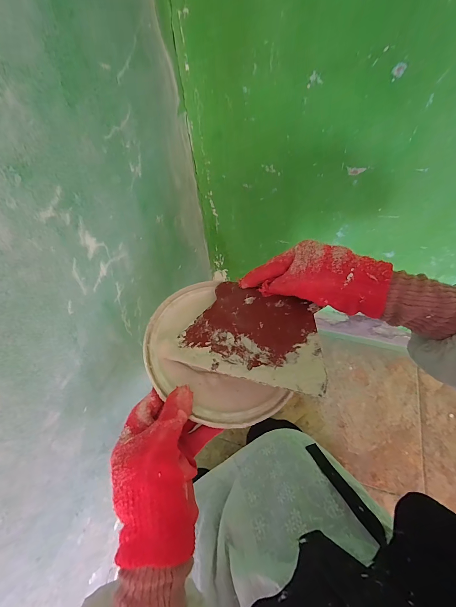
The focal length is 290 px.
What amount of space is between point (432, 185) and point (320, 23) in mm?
318

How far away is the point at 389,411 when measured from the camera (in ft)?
2.73

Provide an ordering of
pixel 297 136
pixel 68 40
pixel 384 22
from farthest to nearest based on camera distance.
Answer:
pixel 297 136 → pixel 384 22 → pixel 68 40

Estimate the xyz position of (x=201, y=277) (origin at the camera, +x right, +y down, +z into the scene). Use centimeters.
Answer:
(-7.1, -7.0, 77.4)

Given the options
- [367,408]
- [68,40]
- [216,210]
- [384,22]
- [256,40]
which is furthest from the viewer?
[367,408]

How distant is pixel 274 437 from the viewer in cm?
65.9

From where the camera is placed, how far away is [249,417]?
29.0cm

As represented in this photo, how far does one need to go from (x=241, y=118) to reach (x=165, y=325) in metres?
0.41

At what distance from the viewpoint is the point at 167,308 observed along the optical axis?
13.70 inches

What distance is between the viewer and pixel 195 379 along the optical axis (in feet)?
1.00

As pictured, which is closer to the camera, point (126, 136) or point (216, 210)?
point (126, 136)

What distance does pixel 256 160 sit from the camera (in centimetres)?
57.1

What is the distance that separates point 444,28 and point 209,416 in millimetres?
548

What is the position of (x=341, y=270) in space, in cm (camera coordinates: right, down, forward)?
(10.7, -3.1, 27.2)

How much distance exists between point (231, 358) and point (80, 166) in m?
0.27

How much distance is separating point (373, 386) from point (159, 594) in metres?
0.81

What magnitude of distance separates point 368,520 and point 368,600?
0.864 feet

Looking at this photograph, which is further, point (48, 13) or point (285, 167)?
point (285, 167)

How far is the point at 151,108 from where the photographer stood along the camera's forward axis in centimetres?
43.1

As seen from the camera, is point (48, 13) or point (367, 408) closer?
point (48, 13)

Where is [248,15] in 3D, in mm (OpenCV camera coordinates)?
(29, -405, 407)

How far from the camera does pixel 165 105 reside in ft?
1.51

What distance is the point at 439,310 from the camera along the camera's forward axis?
0.26 meters
